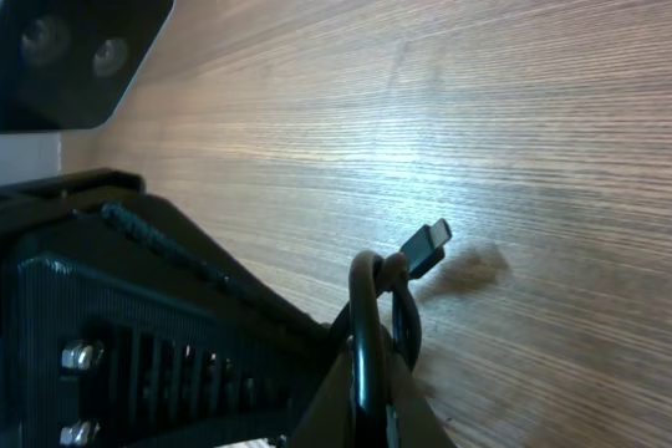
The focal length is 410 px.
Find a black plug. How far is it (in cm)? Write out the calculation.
Position in the image: (423, 250)
Opposite edges: (415, 235), (438, 261)
Size in the image = sqrt((438 - 415)^2 + (261 - 235)^2) = 35 px
Actual size: about 1.9 cm
Distance = focal length * actual size / size in the image = 410 * 1.9 / 35 = 22.3 cm
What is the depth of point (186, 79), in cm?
52.4
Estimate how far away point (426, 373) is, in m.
0.219
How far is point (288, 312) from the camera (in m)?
0.109
